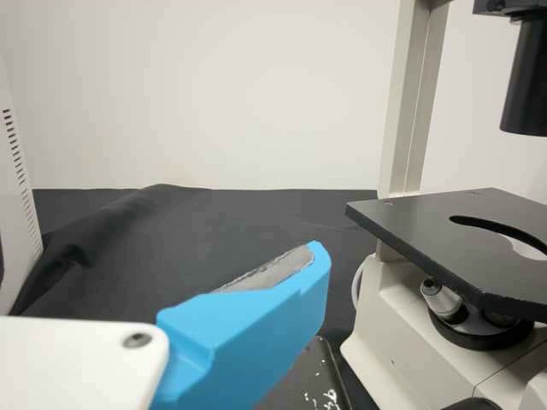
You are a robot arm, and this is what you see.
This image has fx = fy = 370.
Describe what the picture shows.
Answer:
A blue gripper finger with a grey pad reaches into view beside a cream-coloured inverted microscope, with black cloth and a plain pale wall behind.
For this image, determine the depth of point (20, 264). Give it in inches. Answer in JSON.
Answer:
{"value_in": 21.3}
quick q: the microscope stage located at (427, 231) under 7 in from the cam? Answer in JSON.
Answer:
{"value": false}
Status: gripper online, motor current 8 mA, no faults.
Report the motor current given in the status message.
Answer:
8 mA
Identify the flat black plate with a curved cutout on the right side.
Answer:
It is the stage of a microscope.
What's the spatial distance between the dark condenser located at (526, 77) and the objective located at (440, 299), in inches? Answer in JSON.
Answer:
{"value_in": 6.6}
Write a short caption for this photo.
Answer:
Blue gripper finger beside a lab microscope
